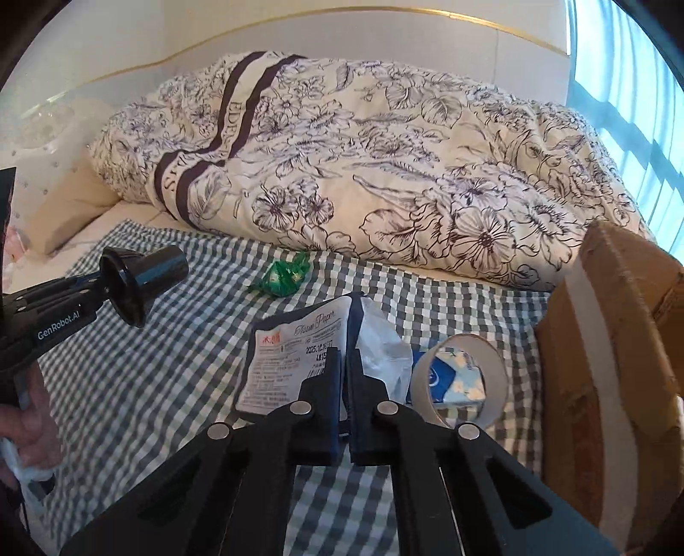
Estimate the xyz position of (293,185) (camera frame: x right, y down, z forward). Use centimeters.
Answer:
(-6.9, -14.5, 35.3)

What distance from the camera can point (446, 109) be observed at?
0.41 metres

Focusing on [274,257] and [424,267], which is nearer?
[424,267]

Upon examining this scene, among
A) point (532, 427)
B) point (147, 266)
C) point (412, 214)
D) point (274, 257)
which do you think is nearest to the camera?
point (147, 266)

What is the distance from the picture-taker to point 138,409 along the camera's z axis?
18.4 centimetres

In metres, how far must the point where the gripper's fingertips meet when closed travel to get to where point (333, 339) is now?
0.01

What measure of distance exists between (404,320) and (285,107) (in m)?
0.55

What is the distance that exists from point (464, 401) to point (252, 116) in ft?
2.23

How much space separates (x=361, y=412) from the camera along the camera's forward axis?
0.08 m

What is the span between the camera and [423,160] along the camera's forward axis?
361mm

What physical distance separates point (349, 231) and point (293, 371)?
21.6cm

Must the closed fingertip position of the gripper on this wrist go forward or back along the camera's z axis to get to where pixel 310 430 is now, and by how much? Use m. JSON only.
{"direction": "back", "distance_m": 0.056}

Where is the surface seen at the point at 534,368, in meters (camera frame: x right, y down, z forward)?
(0.195, 0.082, 0.205)

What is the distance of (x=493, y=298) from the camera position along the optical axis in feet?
0.92

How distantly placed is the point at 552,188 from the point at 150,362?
611mm

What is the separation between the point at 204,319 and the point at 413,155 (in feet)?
1.24

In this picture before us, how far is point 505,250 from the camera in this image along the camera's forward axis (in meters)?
0.28

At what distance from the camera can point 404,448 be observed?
6.0 centimetres

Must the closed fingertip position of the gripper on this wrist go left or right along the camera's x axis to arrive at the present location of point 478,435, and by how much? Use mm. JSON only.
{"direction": "right", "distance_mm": 40}

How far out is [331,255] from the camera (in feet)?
1.06

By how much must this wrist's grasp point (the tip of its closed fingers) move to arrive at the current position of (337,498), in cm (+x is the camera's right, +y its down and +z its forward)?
(-0.4, 11.6, 1.8)

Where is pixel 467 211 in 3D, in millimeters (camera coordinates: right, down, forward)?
(152, -92, 287)

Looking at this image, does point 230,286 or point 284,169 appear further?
point 284,169

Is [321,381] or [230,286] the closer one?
[321,381]

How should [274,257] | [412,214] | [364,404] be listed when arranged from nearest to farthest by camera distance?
[364,404] → [412,214] → [274,257]

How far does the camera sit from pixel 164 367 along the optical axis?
0.739 feet

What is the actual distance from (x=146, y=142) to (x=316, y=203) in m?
0.55
